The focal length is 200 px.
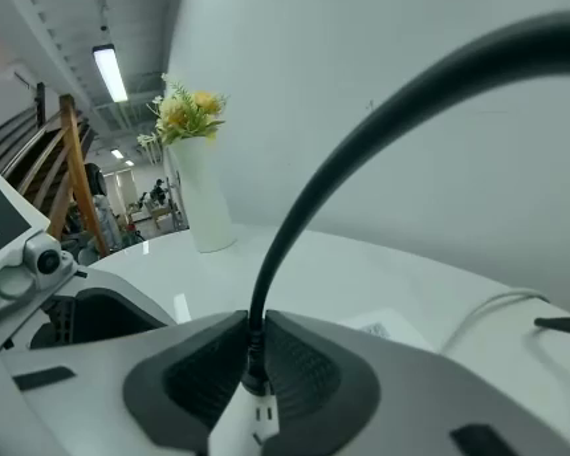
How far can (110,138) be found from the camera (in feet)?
8.36

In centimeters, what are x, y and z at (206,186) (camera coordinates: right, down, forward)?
(-15.7, -8.4, 37.5)

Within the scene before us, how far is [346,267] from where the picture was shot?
10.83 inches

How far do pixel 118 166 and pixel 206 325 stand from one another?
411.9 cm

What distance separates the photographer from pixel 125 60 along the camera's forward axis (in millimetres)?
1424

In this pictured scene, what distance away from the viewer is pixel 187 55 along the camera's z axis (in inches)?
35.37

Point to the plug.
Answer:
[253,378]

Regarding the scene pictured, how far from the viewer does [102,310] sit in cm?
11.8

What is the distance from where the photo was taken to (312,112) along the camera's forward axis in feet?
1.19

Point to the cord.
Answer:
(359, 129)

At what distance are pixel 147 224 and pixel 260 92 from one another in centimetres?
378.0

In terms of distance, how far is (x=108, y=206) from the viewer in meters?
2.27

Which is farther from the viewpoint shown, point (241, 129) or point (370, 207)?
point (241, 129)

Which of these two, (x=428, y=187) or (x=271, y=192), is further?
(x=271, y=192)

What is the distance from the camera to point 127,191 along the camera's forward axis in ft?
9.67

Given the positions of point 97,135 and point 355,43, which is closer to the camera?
point 355,43

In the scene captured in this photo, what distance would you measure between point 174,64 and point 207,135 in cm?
171.7

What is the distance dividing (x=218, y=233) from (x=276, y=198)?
8.80 inches

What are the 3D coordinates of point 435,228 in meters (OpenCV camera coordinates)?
(0.203, 0.003, 0.245)
